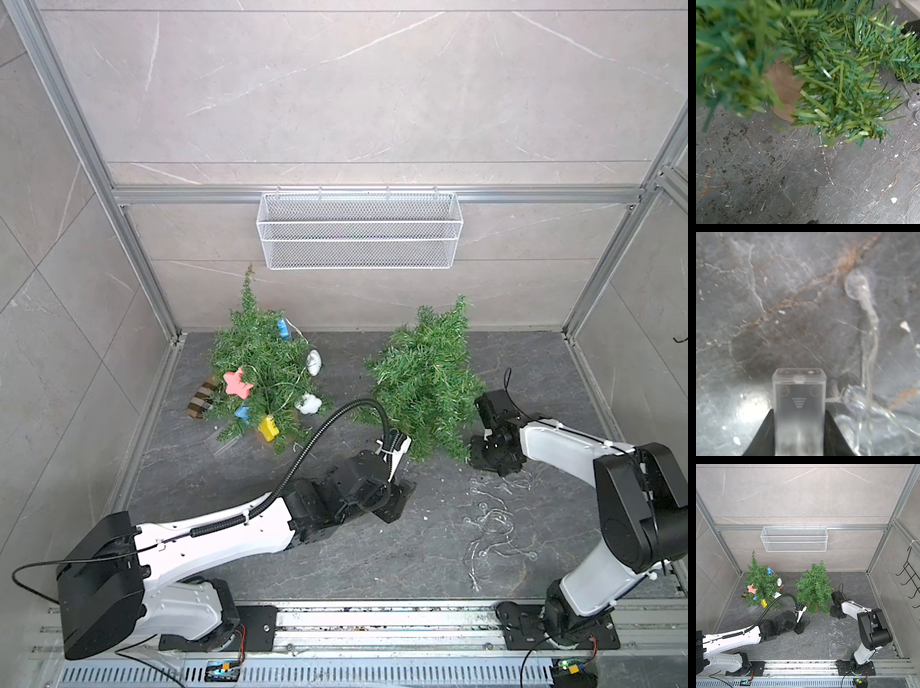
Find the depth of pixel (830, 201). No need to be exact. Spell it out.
Twenty-three centimetres.
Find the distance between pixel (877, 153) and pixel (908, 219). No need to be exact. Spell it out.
Nine centimetres.
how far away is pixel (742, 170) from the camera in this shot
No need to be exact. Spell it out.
Twenty-six centimetres.
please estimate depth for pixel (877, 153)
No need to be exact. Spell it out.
Twenty-five centimetres.
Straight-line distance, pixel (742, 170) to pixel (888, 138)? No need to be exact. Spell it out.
Nineteen centimetres.
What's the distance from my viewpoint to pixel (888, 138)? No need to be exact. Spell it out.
Twenty-six centimetres.
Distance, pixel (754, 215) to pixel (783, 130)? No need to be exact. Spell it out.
Ten centimetres.
